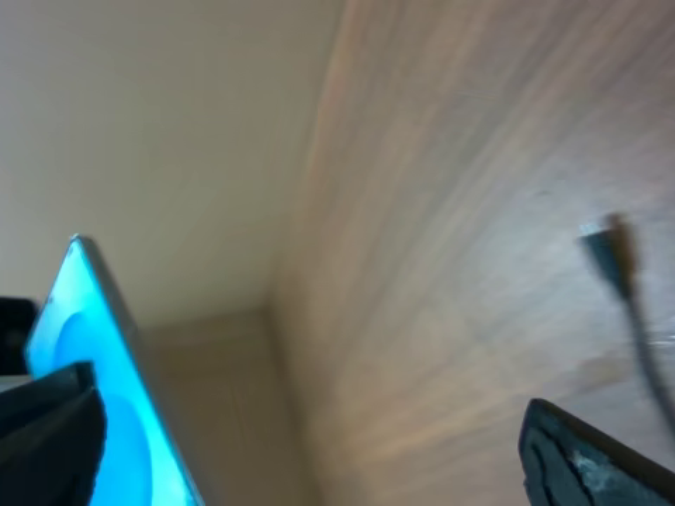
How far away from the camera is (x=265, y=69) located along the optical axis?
47.9 cm

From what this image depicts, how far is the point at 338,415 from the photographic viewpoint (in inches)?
26.16

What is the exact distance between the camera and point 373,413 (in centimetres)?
54.1

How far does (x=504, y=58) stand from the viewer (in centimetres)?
27.7

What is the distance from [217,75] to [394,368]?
0.356 metres

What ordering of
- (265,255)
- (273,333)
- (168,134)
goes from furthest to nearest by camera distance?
(273,333) > (265,255) > (168,134)

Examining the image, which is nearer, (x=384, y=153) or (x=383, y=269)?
(x=384, y=153)

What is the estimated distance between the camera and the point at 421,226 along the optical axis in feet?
1.269

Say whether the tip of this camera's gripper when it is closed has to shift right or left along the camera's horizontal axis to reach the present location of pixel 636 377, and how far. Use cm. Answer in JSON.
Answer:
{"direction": "right", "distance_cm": 15.2}

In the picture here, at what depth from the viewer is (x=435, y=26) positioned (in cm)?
33.0

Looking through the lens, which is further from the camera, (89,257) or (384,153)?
(384,153)

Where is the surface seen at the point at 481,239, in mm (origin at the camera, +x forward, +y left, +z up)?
(320, -99, 9)

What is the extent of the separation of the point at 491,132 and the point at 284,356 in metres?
0.721

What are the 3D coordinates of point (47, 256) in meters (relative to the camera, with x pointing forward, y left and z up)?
(0.616, 0.409, -0.005)

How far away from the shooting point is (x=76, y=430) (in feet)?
0.265

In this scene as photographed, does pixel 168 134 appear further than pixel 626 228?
Yes

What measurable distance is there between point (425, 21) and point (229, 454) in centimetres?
78.6

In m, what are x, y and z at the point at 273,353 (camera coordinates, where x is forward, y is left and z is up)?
(0.955, 0.135, -0.212)

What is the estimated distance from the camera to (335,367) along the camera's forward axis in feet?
2.116

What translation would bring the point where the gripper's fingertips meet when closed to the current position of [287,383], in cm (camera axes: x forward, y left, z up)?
(83.5, 9.8, -23.2)

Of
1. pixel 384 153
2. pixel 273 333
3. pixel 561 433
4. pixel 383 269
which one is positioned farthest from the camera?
pixel 273 333

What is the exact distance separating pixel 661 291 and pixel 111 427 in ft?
0.768

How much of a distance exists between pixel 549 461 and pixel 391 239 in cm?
35.5

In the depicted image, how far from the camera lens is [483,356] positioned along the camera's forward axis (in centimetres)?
33.8

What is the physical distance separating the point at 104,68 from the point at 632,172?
0.430 meters

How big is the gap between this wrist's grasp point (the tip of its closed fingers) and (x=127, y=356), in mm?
76

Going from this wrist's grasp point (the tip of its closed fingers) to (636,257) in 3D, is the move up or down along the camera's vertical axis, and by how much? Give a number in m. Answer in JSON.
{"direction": "up", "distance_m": 0.032}
